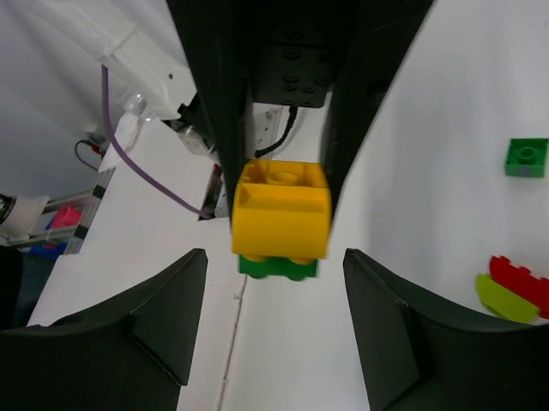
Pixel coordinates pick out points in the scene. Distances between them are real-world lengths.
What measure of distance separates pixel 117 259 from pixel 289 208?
2.104ft

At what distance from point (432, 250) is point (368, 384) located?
10.32 inches

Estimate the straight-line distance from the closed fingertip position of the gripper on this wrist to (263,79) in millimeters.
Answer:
86

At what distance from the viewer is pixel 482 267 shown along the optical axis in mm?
311

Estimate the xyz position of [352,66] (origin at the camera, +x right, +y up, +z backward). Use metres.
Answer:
(0.024, 0.049, -0.114)

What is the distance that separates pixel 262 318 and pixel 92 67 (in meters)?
1.000

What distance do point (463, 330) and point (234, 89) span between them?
0.104 metres

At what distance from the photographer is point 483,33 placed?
427 millimetres

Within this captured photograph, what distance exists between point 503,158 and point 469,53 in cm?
16.9

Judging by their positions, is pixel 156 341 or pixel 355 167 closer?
pixel 156 341

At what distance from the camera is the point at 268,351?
393 millimetres

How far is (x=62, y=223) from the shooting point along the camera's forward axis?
863 mm

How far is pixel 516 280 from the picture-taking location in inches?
10.48

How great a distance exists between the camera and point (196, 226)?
56.6 cm

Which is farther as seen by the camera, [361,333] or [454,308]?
[361,333]

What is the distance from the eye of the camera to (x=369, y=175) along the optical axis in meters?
0.427

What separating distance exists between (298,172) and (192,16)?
71mm

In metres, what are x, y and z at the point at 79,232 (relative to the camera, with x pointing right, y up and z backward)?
(-0.471, -0.053, -0.783)

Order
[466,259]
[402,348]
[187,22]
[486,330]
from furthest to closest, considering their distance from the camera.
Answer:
[466,259], [187,22], [402,348], [486,330]

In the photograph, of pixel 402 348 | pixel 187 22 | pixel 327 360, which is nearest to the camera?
pixel 402 348

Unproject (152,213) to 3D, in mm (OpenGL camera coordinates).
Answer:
(-254, -8, -667)

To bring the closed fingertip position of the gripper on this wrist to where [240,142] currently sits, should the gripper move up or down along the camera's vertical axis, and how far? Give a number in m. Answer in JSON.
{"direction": "up", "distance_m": 0.049}

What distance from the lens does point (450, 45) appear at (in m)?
0.448

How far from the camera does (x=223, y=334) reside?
43.5 centimetres

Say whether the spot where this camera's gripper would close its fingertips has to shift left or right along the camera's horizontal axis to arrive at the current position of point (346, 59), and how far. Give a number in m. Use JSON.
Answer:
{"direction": "right", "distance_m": 0.025}

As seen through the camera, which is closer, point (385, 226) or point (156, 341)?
point (156, 341)

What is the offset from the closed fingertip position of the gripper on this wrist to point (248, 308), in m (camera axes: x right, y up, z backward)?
(-0.039, -0.107, -0.288)
